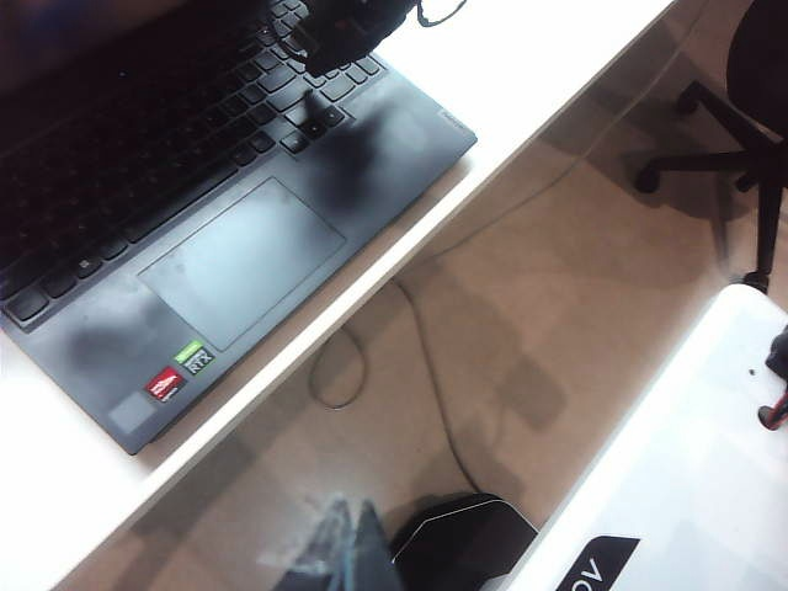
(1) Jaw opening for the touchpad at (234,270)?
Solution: 75 mm
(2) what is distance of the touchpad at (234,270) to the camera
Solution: 379 mm
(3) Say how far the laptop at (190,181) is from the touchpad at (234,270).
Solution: 78 mm
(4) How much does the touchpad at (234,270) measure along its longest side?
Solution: 117 mm
